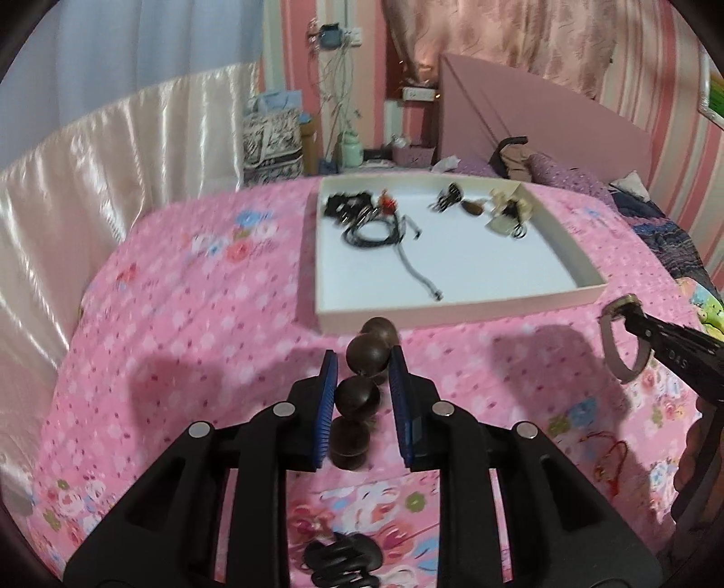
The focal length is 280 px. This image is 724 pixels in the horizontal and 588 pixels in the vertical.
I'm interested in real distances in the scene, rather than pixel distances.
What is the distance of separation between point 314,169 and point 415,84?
622mm

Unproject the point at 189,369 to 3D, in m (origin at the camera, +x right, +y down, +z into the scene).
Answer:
(-0.152, 0.071, 0.207)

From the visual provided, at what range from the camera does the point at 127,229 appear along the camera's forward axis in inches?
14.82

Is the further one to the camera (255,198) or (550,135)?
(550,135)

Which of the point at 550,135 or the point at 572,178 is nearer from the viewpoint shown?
the point at 572,178

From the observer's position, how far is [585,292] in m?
0.238

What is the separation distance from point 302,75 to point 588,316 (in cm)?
128.7

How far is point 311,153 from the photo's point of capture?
1.007 metres

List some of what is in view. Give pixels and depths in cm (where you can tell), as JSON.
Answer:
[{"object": "shallow white tray", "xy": [462, 312], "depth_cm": 23.3}, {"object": "watch", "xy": [622, 334]}]

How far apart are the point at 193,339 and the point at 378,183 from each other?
31.3 centimetres

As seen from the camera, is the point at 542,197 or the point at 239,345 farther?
the point at 542,197

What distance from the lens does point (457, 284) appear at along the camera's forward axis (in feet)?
0.923

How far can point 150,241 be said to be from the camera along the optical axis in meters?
0.330

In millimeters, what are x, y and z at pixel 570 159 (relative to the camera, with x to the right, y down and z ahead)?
(1204, -744, 1150)

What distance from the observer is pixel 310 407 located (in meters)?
0.079

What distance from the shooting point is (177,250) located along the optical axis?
0.309m

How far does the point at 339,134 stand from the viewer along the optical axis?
1.148 m

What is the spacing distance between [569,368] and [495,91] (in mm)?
1301
